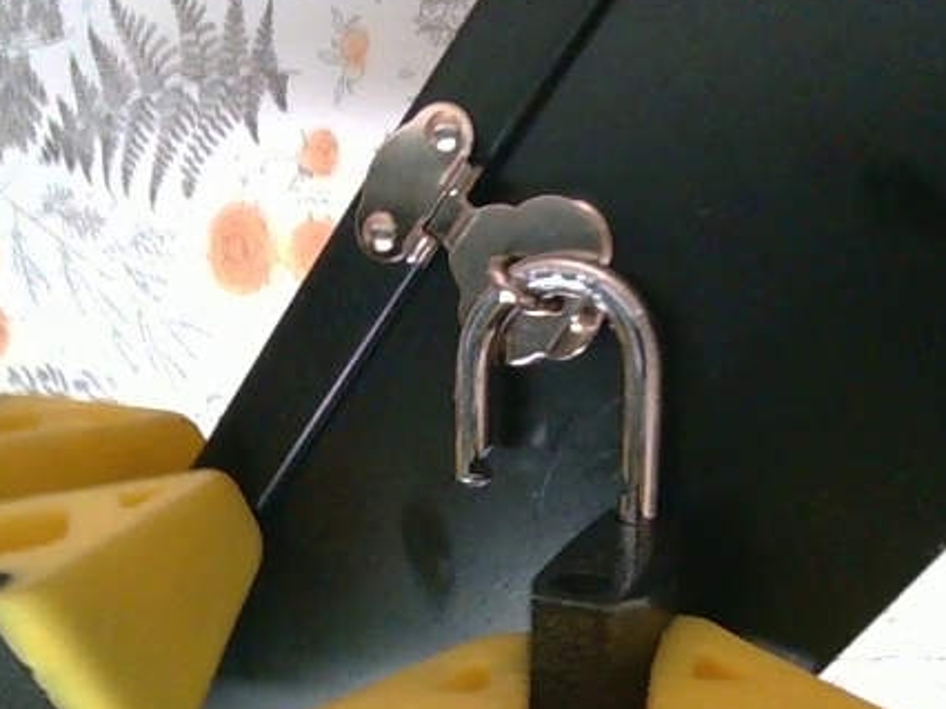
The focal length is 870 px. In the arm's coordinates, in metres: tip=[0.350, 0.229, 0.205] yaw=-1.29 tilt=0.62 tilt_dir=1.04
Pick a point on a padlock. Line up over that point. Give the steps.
Padlock: at (591, 621)
Spot straight below the gripper: (848, 450)
Offset right in the picture ≈ 0.008 m, after correcting for the viewing angle (in raw pixels, the point is left of the landing spot)
Offset up in the picture ≈ 0.011 m, after correcting for the viewing angle (in raw pixels, the point is below the landing spot)
Picture right, in the arm's axes = (cos(yaw), sin(yaw)) = (cos(-1.29), sin(-1.29)) = (0.277, -0.961)
Picture up, in the arm's axes = (-sin(yaw), cos(yaw)) = (0.961, 0.277)
Move = offset right × picture right + offset up × picture up = 0.008 × (0.277, -0.961) + 0.011 × (0.961, 0.277) = (0.013, -0.005) m
New position = tip + move = (0.350, 0.229) + (0.013, -0.005) = (0.363, 0.224) m
Distance to move = √(0.013² + (-0.005)²) = 0.014 m
Lined up already (within 0.02 m)? 0.014 < 0.02, so yes
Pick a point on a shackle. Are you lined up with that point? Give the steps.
Shackle: at (480, 410)
Spot straight below the gripper: (848, 450)
Offset right in the picture ≈ -0.017 m
Offset up in the picture ≈ 0.027 m
Picture right, in the arm's axes = (cos(yaw), sin(yaw)) = (cos(-1.29), sin(-1.29)) = (0.277, -0.961)
Picture up, in the arm's axes = (-sin(yaw), cos(yaw)) = (0.961, 0.277)
Move = offset right × picture right + offset up × picture up = -0.017 × (0.277, -0.961) + 0.027 × (0.961, 0.277) = (0.021, 0.024) m
New position = tip + move = (0.350, 0.229) + (0.021, 0.024) = (0.371, 0.253) m
Distance to move = √(0.021² + 0.024²) = 0.032 m
Lined up (within 0.02 m)? 0.032 ≥ 0.02, so no
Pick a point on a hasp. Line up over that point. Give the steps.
Hasp: at (434, 187)
Spot straight below the gripper: (848, 450)
Offset right in the picture ≈ -0.025 m
Offset up in the picture ≈ 0.055 m
Picture right, in the arm's axes = (cos(yaw), sin(yaw)) = (cos(-1.29), sin(-1.29)) = (0.277, -0.961)
Picture up, in the arm's axes = (-sin(yaw), cos(yaw)) = (0.961, 0.277)
Move = offset right × picture right + offset up × picture up = -0.025 × (0.277, -0.961) + 0.055 × (0.961, 0.277) = (0.046, 0.039) m
New position = tip + move = (0.350, 0.229) + (0.046, 0.039) = (0.396, 0.268) m
Distance to move = √(0.046² + 0.039²) = 0.060 m
Lined up already (within 0.02 m)? 0.060 ≥ 0.02, so no
